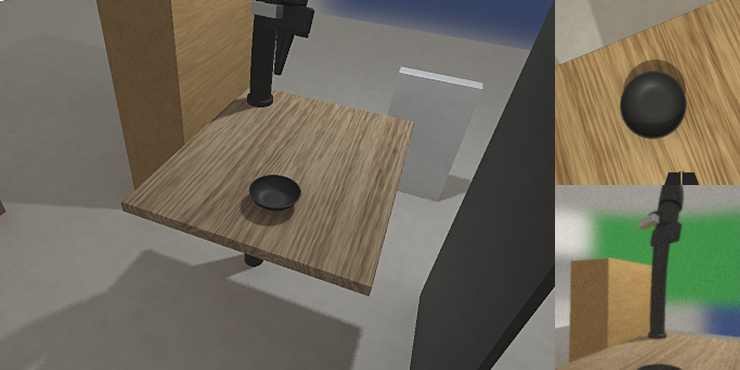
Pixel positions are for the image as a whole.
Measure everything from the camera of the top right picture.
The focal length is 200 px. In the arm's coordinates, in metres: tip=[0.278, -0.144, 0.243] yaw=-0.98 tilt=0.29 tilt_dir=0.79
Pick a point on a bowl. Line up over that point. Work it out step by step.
Bowl: at (653, 104)
Where the gripper would land: (689, 133)
Error right in the picture: about -0.070 m
Error up in the picture: about 0.055 m
Picture right, in the arm's axes = (cos(yaw), sin(yaw)) = (cos(-0.98), sin(-0.98)) = (0.557, -0.830)
Picture up, in the arm's axes = (-sin(yaw), cos(yaw)) = (0.830, 0.557)
Move = error right * picture right + error up * picture up = -0.070 * (0.557, -0.830) + 0.055 * (0.830, 0.557) = (0.007, 0.089) m
New position = tip + move = (0.278, -0.144) + (0.007, 0.089) = (0.285, -0.055) m
Distance to move = sqrt(0.007^2 + 0.089^2) = 0.089 m
Lined up before the move (within 0.02 m)? 0.089 >= 0.02, so no
